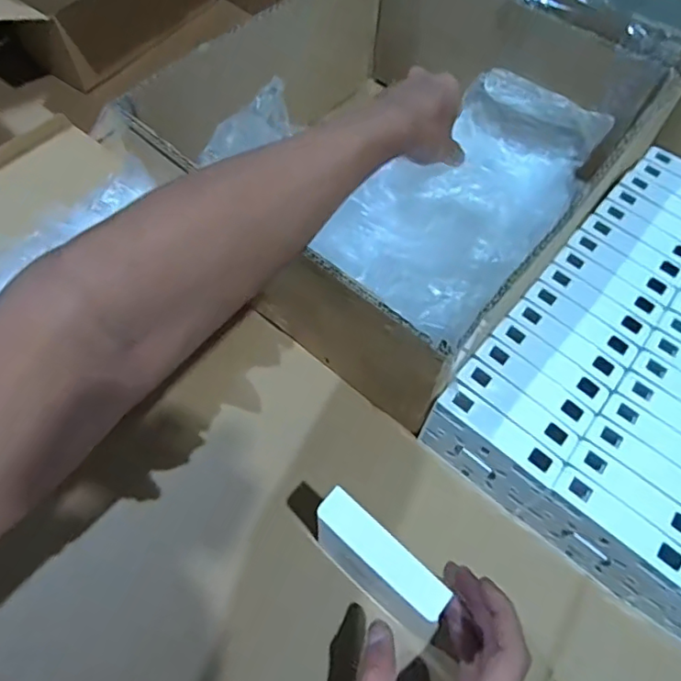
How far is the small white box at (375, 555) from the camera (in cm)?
35.1
